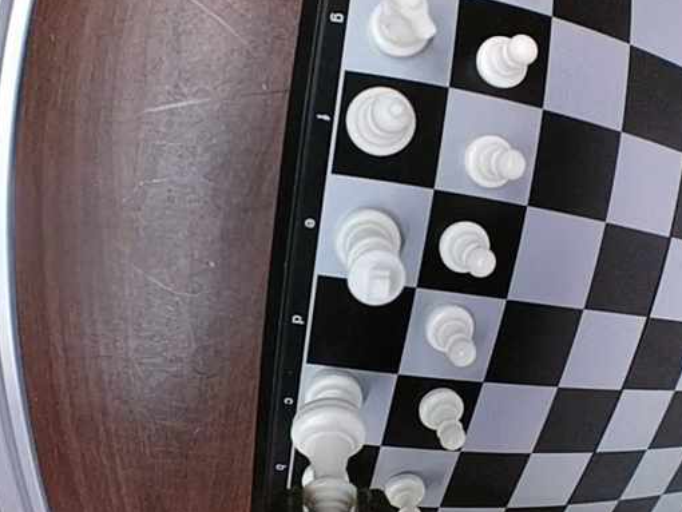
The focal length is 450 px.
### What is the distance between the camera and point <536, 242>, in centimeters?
13.9cm

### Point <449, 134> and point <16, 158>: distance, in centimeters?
16.2cm

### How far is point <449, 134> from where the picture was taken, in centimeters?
13.1cm

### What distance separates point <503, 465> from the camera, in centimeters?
16.1cm

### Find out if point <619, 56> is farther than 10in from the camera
Nope

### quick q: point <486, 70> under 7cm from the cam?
Nope

